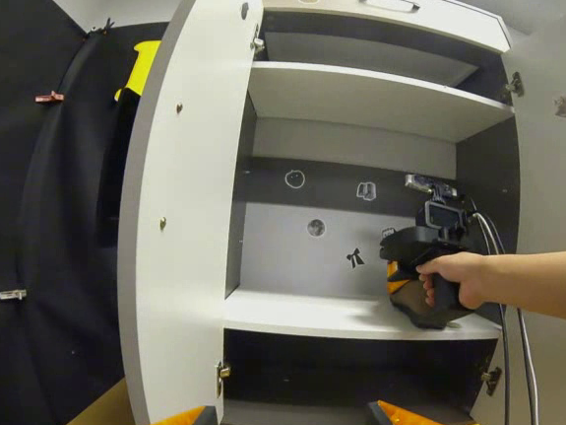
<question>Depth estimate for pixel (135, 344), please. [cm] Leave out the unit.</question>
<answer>17</answer>
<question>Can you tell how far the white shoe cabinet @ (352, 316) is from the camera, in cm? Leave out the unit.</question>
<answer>49</answer>
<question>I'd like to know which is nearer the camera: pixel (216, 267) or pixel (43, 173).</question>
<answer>pixel (216, 267)</answer>
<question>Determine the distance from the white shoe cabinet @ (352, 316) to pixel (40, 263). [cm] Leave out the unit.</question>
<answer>91</answer>
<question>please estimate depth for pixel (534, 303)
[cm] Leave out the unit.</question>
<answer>23</answer>
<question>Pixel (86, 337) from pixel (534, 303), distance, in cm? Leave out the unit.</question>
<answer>114</answer>
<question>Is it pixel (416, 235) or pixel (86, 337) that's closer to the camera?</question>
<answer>pixel (416, 235)</answer>
